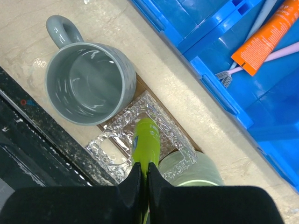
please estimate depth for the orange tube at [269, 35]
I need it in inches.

Depth: 11.4 inches.

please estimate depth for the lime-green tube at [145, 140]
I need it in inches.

Depth: 7.1 inches.

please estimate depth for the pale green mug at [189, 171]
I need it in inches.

Depth: 10.1 inches.

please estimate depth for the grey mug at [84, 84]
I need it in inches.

Depth: 11.6 inches.

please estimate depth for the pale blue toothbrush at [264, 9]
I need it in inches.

Depth: 11.8 inches.

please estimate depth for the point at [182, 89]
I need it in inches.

Depth: 13.1 inches.

